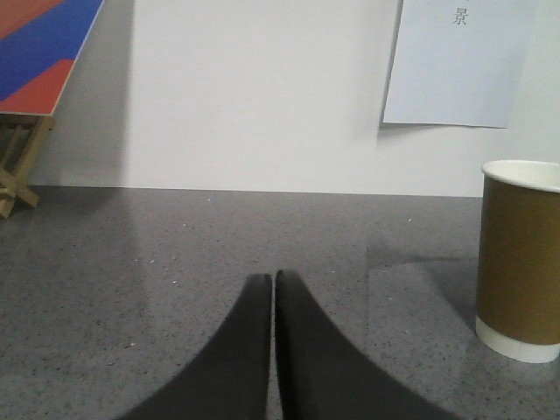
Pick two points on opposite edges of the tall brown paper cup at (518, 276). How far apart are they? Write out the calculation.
Physical size ≈ 14.8 cm
Edge pixels: (518, 161), (518, 360)
Apparent size = 360 - 161 = 199 px
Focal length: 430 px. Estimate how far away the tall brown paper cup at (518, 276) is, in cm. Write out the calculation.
Distance from the camera = focal length × physical size / apparent size = 430 × 14.8 / 199 = 32.0 cm
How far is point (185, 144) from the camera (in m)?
0.68
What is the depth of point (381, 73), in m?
0.65
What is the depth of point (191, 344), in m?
0.31
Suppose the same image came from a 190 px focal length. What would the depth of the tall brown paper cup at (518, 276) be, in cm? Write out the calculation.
Distance from the camera = focal length × physical size / apparent size = 190 × 14.8 / 199 = 14.1 cm
